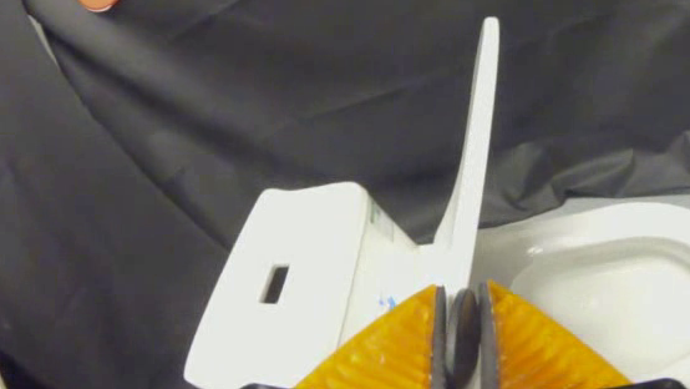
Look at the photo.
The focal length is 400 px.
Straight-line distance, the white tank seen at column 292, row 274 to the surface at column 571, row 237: 38.3 cm.
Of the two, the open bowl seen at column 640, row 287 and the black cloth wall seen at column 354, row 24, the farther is the black cloth wall.
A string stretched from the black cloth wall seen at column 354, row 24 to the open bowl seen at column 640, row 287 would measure 82.0 cm.
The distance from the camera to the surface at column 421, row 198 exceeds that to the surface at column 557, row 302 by 72.8 cm.
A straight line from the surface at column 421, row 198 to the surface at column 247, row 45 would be 73.1 cm long.
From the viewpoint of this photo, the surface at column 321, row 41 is 88.3 cm away.
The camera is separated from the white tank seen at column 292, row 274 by 48.7 cm.
